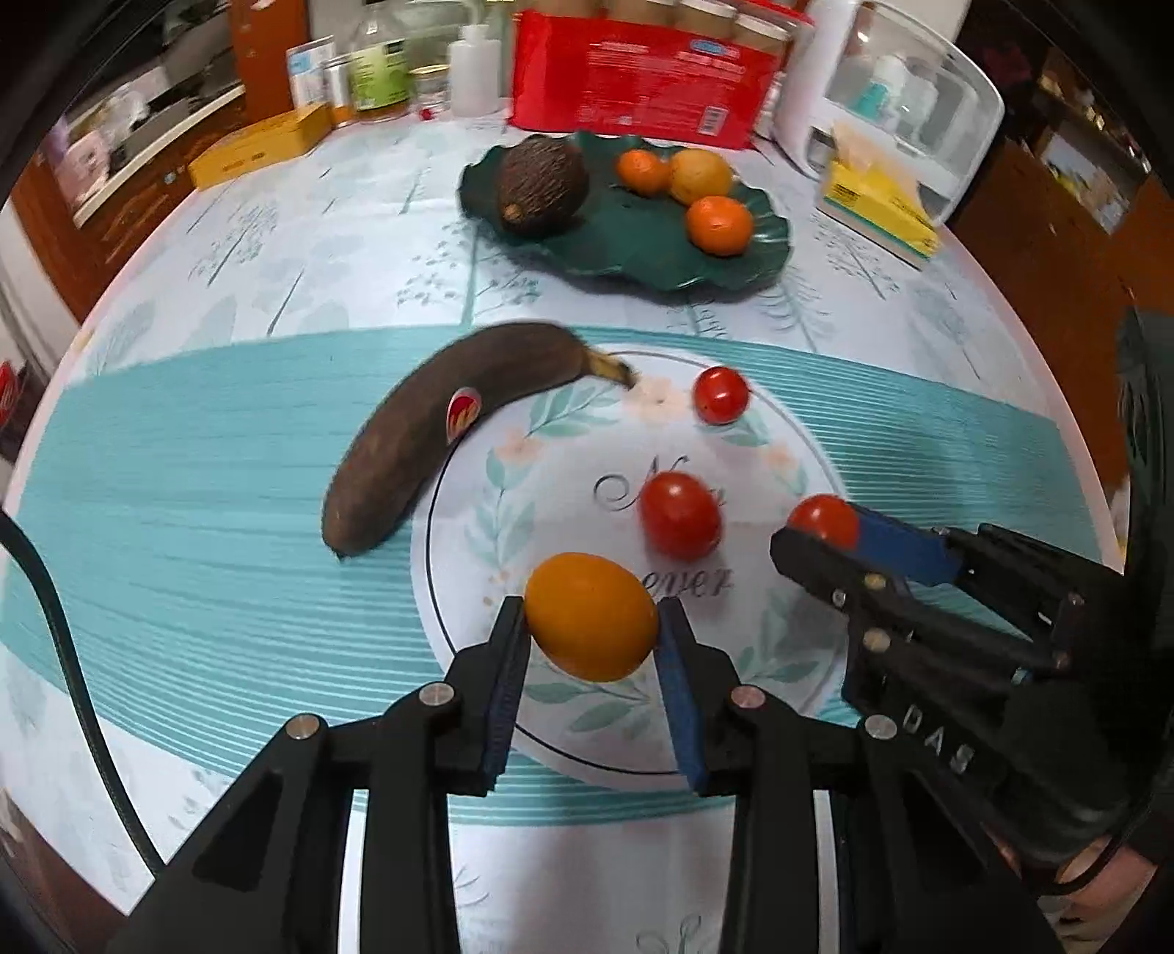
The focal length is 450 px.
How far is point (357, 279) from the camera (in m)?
0.233
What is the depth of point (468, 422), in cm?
17.9
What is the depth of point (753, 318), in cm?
25.0
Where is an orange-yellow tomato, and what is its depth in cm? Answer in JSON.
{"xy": [591, 617], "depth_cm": 10.7}
